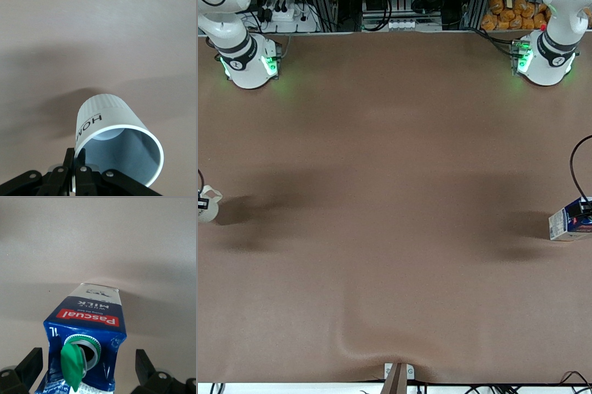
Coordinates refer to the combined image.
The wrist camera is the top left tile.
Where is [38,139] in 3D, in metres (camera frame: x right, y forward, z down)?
(-0.119, 0.308, 0.084)

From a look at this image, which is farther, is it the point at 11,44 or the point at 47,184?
the point at 11,44

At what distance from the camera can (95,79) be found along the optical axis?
0.273 meters

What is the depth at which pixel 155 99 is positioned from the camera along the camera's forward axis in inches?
11.68

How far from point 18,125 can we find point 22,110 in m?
0.034

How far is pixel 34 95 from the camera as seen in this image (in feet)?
0.898

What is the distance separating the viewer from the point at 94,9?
0.233 meters

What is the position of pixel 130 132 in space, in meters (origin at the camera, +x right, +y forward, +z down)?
(0.041, 0.205, 0.044)

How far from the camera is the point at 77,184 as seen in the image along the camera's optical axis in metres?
0.093

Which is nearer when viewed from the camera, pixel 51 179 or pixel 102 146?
pixel 51 179

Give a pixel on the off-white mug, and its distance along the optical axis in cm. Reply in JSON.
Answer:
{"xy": [119, 138], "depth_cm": 21.7}

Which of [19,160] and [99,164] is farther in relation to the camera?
[19,160]

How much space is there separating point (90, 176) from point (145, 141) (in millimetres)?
80

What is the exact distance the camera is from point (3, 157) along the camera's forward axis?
12.49 inches

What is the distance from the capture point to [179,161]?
1.175ft

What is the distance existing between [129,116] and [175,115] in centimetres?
20.9

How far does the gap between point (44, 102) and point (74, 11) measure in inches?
6.16

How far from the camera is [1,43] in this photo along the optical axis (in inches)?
9.35
